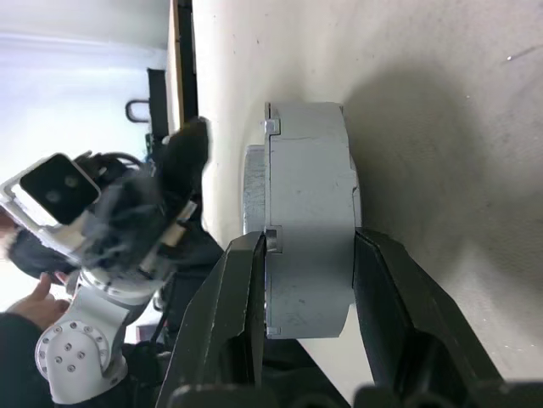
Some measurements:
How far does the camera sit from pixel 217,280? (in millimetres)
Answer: 73 millimetres
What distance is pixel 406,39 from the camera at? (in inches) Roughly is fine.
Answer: 4 inches
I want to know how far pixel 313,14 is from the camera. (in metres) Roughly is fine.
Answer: 0.16 metres
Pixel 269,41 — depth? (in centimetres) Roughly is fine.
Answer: 22 centimetres
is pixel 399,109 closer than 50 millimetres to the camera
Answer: Nope
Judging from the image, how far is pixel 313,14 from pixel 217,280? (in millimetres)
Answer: 146 millimetres
